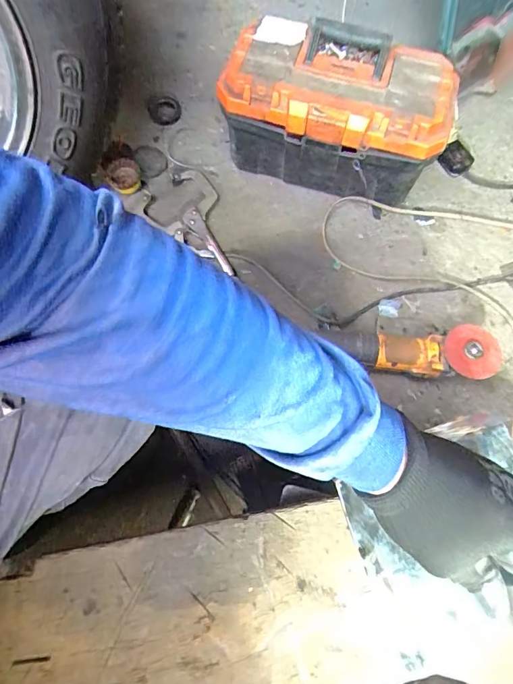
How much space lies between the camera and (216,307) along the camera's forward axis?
0.217 metres

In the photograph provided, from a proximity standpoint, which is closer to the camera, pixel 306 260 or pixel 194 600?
pixel 194 600

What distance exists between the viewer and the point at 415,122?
64.9cm

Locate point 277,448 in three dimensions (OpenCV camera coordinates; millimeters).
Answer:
(14, 69, 265)

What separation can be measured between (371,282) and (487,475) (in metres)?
0.549

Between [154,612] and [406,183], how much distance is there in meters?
0.778

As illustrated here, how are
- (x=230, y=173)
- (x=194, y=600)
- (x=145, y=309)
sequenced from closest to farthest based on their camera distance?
(x=145, y=309) < (x=194, y=600) < (x=230, y=173)

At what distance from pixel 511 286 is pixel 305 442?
71.5 centimetres

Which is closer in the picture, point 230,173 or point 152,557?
point 152,557

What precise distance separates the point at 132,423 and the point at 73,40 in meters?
0.581

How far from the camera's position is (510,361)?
2.381 feet

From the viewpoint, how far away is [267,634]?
343 mm

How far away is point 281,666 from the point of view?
0.336m

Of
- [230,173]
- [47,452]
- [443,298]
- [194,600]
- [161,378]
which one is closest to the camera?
[161,378]

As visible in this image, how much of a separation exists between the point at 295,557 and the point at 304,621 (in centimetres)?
4.8

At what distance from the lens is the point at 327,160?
2.358ft

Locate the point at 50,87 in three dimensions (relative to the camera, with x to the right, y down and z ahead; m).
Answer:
(-0.287, -0.354, 0.575)

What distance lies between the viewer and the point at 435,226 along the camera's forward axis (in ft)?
2.720

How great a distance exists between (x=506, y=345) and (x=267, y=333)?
2.195 feet

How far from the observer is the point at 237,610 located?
13.73 inches

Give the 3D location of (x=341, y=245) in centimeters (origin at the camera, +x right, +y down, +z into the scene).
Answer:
(16.4, -18.8, 80.1)

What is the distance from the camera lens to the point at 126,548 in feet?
1.200

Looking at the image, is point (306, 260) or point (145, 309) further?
point (306, 260)
